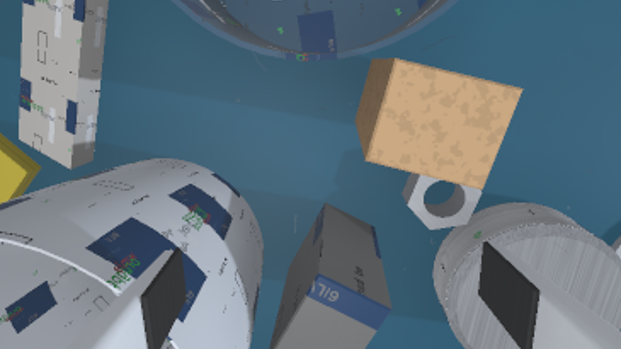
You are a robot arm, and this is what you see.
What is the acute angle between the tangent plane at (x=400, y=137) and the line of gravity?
90 deg
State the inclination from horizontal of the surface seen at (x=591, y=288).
0 deg
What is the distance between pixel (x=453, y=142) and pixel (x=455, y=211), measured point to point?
87 millimeters
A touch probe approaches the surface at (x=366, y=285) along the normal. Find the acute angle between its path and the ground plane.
0 deg
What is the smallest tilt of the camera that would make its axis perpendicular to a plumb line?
71 deg
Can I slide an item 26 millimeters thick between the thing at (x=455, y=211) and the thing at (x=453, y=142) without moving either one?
no
